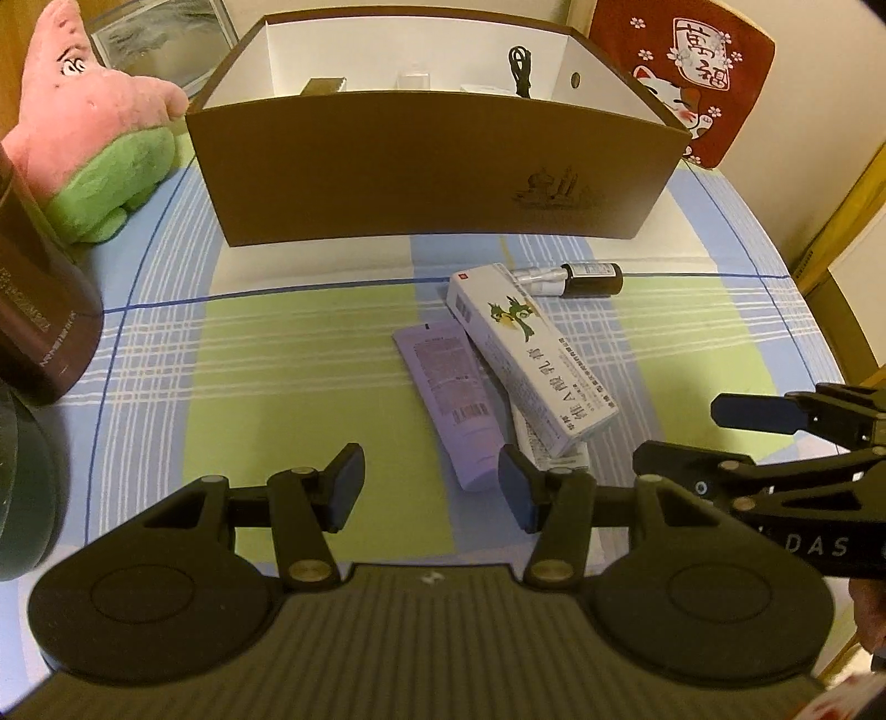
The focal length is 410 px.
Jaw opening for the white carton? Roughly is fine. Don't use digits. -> Two inches
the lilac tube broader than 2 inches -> No
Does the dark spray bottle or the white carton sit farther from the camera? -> The dark spray bottle
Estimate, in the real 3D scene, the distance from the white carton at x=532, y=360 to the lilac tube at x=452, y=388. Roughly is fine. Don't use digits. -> Two inches
